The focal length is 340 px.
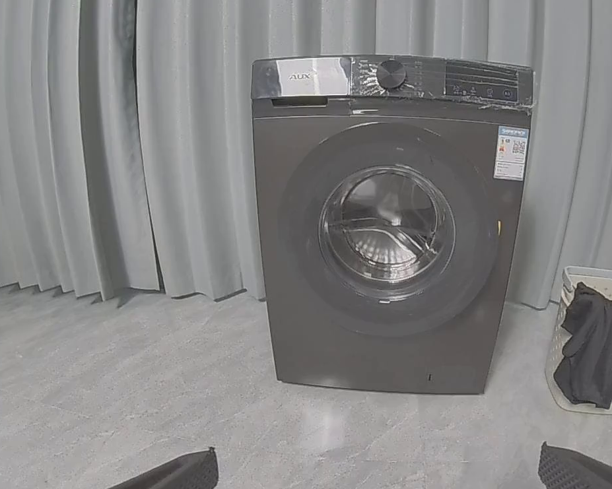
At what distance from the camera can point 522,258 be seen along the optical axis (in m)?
1.23

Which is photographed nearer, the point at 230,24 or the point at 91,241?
the point at 230,24

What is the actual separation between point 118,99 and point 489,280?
57.74 inches

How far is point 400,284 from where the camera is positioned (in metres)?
0.75

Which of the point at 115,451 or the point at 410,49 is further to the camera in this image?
the point at 410,49

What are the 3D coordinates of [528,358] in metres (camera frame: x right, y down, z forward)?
(0.721, 0.369, 0.935)

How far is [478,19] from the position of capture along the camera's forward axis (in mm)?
982

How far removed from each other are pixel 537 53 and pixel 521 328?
1031 mm

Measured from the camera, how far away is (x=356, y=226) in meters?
0.75

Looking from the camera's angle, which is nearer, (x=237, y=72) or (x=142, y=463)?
(x=142, y=463)

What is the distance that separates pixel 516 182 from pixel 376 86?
1.142 feet

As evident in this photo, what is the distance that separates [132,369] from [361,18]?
1.40 metres

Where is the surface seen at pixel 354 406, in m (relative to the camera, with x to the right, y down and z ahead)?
(0.118, 0.427, 0.839)

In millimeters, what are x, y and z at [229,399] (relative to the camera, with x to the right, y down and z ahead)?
(-224, 424, 904)

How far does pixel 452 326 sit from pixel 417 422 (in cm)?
26.3

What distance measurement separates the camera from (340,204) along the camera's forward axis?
741 mm

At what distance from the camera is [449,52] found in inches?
41.10

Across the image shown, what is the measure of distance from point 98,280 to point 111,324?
0.20m

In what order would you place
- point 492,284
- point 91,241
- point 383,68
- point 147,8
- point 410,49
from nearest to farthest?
point 383,68 < point 492,284 < point 410,49 < point 147,8 < point 91,241

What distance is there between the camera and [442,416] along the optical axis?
2.512ft

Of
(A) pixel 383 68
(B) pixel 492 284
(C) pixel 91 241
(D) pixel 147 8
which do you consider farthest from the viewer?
(C) pixel 91 241

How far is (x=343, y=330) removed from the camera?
83.1 cm

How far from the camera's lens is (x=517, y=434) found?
0.66 metres
